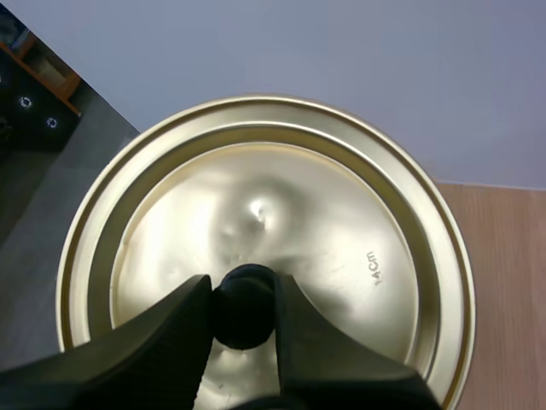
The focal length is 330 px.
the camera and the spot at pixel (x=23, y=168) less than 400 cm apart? Yes
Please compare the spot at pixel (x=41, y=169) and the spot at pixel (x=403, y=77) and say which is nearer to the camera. The spot at pixel (x=403, y=77)
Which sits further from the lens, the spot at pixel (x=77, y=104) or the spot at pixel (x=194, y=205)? The spot at pixel (x=77, y=104)
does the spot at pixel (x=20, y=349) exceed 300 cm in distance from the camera No
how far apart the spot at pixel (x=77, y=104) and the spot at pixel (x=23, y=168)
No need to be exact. 50 cm
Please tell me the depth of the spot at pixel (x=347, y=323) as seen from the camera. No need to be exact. 15 cm
